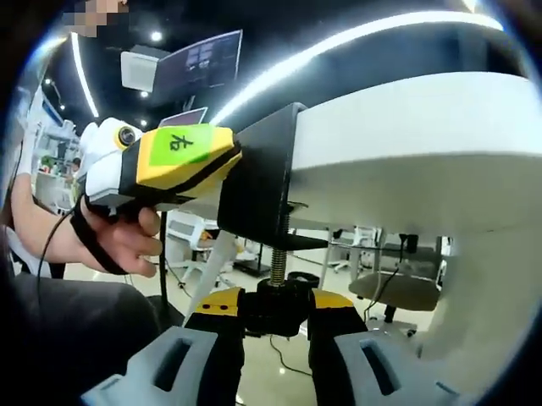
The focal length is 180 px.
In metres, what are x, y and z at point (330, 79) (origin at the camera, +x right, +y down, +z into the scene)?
(0.831, -1.962, 2.255)

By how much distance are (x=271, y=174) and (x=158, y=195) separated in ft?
0.238

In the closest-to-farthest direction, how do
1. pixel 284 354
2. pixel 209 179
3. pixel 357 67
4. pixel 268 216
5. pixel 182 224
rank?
pixel 268 216 → pixel 209 179 → pixel 284 354 → pixel 182 224 → pixel 357 67

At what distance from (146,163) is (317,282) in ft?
3.871

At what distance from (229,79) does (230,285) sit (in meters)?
1.464

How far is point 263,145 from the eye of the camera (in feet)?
0.231

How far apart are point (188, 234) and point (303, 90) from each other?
9.334 feet

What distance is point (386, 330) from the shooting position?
65.7 centimetres

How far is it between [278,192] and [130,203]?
104mm

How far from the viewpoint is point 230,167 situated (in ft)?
0.283

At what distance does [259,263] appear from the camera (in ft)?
5.733

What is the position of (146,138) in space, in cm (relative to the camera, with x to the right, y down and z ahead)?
(-6.5, -3.2, 6.6)

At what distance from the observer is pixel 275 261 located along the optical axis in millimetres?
88

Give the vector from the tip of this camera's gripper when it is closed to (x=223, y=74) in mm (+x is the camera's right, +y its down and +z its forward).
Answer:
(-265, -650, 506)

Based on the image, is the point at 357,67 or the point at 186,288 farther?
the point at 357,67

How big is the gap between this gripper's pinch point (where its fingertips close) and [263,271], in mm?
1663

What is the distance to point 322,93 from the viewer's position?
2609mm

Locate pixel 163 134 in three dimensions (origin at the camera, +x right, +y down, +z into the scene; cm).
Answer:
(-5.4, -3.3, 6.7)

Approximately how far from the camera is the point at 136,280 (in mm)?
1002

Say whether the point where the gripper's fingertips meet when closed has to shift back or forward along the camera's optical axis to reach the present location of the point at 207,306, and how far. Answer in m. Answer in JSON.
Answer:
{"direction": "back", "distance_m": 0.051}

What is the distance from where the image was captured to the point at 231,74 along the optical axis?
630mm

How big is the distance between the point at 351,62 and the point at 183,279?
3283mm

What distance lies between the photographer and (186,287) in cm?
120.9

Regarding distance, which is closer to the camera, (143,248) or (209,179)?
(209,179)

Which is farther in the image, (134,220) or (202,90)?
(202,90)

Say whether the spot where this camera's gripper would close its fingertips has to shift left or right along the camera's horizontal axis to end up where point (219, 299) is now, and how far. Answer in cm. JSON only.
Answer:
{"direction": "left", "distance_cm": 4.3}

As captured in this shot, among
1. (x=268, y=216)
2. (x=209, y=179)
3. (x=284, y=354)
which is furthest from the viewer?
(x=284, y=354)
